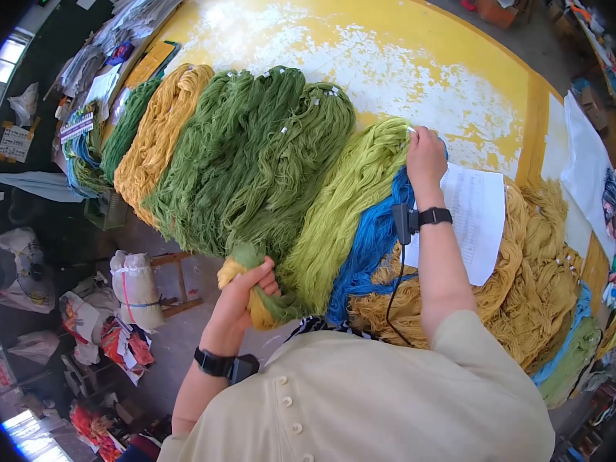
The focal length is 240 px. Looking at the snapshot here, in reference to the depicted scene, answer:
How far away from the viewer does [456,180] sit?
472mm

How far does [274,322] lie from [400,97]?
2.125ft

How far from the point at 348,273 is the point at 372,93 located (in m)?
0.497

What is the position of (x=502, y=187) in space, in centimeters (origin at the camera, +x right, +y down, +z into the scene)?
(45.1, -10.3, 40.9)

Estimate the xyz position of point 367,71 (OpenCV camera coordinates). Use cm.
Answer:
(17.2, -47.3, 57.1)

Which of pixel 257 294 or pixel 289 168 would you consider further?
pixel 289 168

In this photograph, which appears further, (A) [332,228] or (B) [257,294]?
(A) [332,228]

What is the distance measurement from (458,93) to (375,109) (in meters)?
0.303

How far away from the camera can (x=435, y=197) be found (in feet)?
1.179

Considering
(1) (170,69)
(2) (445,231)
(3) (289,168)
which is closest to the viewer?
(2) (445,231)

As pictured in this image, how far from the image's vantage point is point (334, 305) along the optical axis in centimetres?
54.6

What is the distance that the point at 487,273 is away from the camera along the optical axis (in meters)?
0.373

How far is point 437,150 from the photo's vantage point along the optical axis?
1.213ft

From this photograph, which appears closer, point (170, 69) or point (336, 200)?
point (336, 200)

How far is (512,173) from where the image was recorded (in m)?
0.514

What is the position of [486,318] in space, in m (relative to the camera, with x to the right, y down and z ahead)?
(0.437, 0.213, 0.432)

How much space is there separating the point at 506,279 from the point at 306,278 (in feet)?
1.613

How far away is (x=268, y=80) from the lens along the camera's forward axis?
52.9cm

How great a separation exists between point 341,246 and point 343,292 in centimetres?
10.7

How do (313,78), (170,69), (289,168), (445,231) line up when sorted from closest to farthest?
(445,231)
(289,168)
(313,78)
(170,69)

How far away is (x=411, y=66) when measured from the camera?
1.810 feet

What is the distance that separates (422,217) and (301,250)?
283 millimetres

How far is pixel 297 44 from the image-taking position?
0.597 metres
